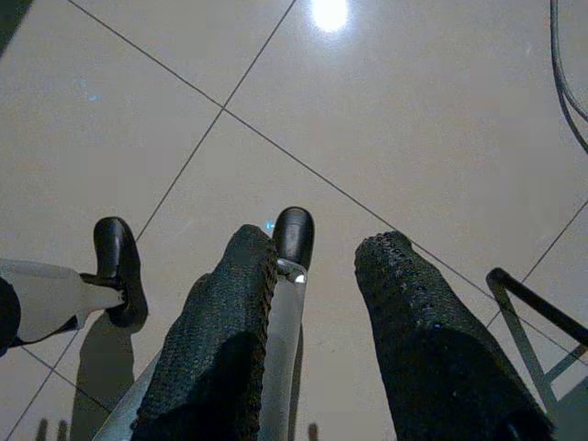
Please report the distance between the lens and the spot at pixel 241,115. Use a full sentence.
In camera coordinates, the spot at pixel 241,115 has a depth of 63.9 cm.
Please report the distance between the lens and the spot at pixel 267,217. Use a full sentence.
In camera coordinates, the spot at pixel 267,217 has a depth of 64.4 cm.
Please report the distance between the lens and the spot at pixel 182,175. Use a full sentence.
In camera coordinates, the spot at pixel 182,175 has a depth of 64.9 cm.
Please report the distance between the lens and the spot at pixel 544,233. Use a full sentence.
In camera coordinates, the spot at pixel 544,233 has a depth of 62.3 cm.
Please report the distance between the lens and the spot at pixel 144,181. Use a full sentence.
In camera coordinates, the spot at pixel 144,181 has a depth of 65.2 cm.
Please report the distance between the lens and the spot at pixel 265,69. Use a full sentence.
In camera coordinates, the spot at pixel 265,69 has a depth of 63.1 cm.
